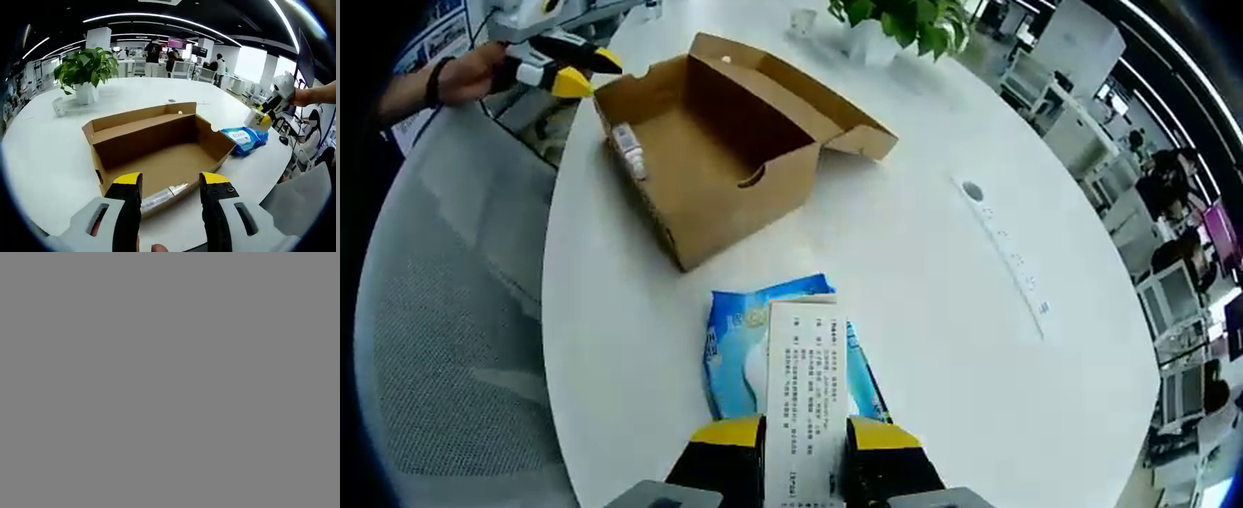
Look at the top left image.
what depth is the surface at <254, 62> at
Answer: 3.328 metres.
Estimate the real-world distance between the shoe box at <157, 152> and the small silver tube at <163, 195>.
Answer: 0.132 metres.
Let me know the depth of the surface at <233, 73>.
Answer: 4.533 metres.
